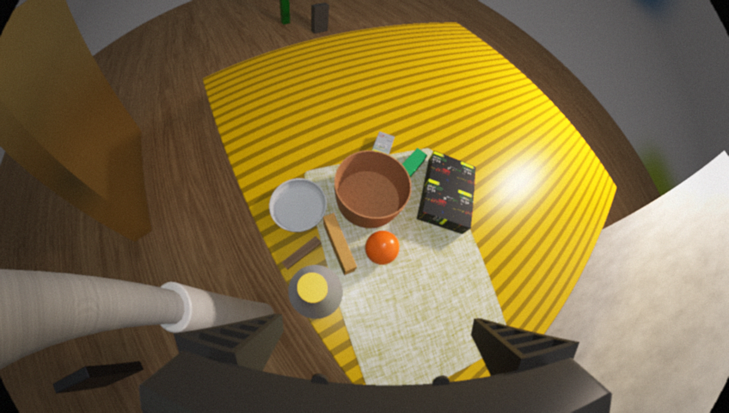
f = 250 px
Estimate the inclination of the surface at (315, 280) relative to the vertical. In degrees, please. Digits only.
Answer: 90
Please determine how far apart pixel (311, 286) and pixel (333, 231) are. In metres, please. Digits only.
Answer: 0.16
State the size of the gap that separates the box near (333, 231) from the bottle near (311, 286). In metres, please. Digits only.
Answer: 0.02
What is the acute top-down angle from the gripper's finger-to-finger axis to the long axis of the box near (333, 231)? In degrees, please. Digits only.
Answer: 64
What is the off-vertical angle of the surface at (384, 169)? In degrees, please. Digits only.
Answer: 7
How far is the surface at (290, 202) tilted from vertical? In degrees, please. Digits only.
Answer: 90
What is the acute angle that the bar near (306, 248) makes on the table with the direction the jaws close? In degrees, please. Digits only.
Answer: 44
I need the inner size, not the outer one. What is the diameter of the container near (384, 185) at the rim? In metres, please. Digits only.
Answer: 0.13
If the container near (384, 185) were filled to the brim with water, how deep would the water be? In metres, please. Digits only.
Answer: 0.06
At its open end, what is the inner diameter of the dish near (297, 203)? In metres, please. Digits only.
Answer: 0.10
